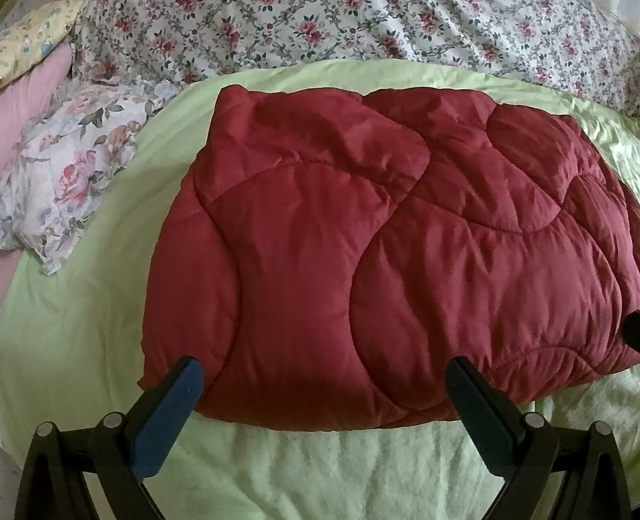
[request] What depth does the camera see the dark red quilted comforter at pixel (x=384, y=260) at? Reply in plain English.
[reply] The camera is 14.8 cm from the dark red quilted comforter at pixel (x=384, y=260).
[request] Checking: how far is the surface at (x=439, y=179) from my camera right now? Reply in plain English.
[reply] The surface at (x=439, y=179) sits about 17.4 cm away.
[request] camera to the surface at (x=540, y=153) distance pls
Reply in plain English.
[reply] The camera is 18.2 cm from the surface at (x=540, y=153).
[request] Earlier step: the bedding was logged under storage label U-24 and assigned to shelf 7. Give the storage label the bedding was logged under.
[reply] U-24
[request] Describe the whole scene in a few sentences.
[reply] A puffy, dark red quilted item lies folded on a bed with a light green sheet. Floral fabric runs along the top, and floral and pink bedding is gathered on the left. Black gripper parts are visible at the bottom, and a bit of something black shows at the right edge.
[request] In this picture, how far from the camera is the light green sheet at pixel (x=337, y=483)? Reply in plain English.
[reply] Roughly 16.0 cm.
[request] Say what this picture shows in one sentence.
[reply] A folded dark red quilted comforter lies on a light green sheet, with black gripper jaws reaching in from the bottom of the picture.
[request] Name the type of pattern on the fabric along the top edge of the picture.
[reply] A floral pattern
